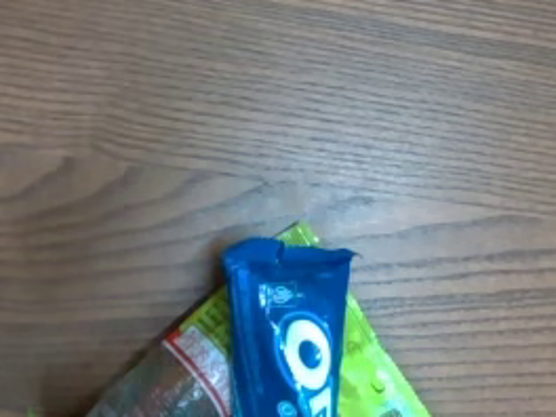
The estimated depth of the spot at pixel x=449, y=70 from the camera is 35.9 cm.
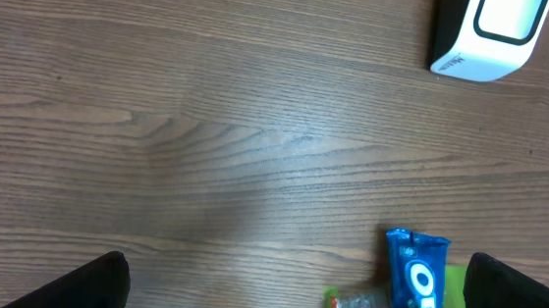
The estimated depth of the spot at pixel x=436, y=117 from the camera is 37.1 cm.
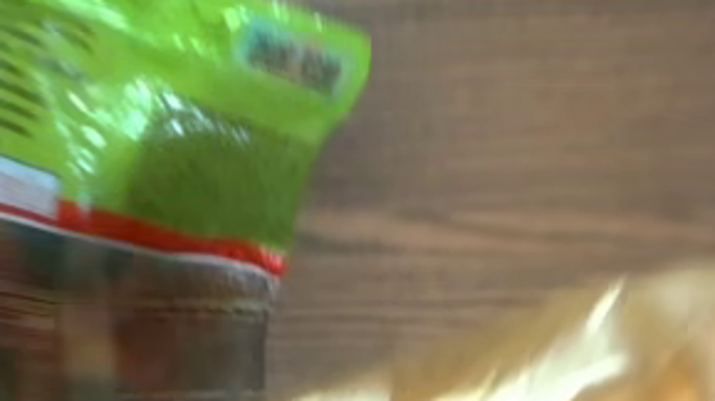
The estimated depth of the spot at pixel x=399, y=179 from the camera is 31.2 cm.
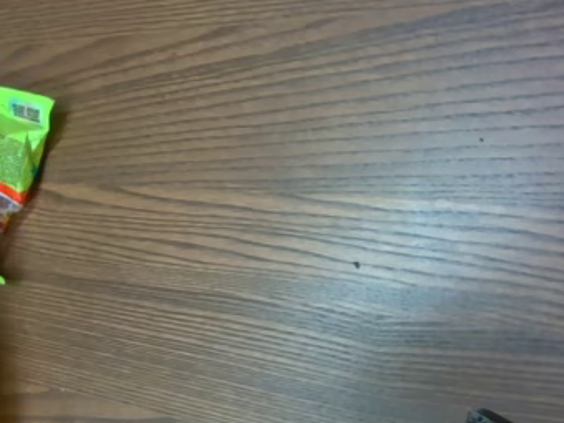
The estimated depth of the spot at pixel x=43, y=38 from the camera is 43.9 cm.
